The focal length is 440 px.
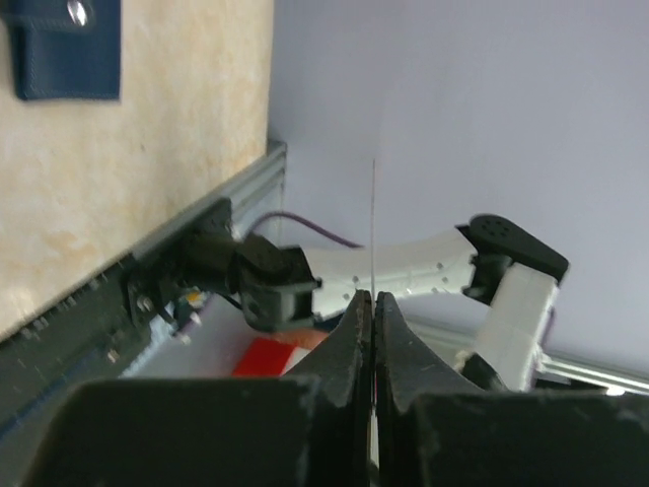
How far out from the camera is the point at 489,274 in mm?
501

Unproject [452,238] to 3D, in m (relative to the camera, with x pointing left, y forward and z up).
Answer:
(-0.154, 0.511, 0.005)

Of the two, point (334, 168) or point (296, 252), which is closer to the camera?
point (296, 252)

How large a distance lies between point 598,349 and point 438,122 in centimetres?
49.3

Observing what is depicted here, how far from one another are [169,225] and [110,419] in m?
0.457

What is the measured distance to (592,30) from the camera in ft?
1.715

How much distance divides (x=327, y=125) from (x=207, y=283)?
0.337m

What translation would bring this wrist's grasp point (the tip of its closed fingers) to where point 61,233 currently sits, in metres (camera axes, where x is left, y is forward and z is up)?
(0.205, 0.187, 0.026)

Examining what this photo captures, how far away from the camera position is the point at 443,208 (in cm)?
69.4

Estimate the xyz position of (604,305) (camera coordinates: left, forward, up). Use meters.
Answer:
(-0.471, 0.684, -0.105)

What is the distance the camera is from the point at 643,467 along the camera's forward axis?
0.027 m

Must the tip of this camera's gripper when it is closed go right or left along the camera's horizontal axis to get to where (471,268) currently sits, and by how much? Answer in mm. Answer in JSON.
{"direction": "right", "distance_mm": 155}

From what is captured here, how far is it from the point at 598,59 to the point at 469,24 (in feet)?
0.581

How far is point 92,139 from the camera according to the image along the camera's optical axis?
13.41 inches

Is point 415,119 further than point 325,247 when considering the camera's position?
No

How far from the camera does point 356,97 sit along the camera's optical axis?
658mm

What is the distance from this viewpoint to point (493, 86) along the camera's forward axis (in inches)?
23.23

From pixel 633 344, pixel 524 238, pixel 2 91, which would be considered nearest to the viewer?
pixel 2 91

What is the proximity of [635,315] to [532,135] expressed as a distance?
360mm

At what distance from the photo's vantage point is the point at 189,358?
57.8cm

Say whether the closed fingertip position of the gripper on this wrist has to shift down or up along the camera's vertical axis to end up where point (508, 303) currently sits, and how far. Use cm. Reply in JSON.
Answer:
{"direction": "down", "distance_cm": 4.3}

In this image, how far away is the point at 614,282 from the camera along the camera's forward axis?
0.662m

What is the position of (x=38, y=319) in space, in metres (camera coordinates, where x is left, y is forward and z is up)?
(0.203, 0.335, -0.054)

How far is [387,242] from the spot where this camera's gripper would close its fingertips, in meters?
0.615

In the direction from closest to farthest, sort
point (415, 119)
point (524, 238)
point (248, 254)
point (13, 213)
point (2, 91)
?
point (2, 91) → point (13, 213) → point (248, 254) → point (524, 238) → point (415, 119)

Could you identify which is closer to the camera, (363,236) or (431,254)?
(431,254)

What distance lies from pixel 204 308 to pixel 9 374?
0.269m
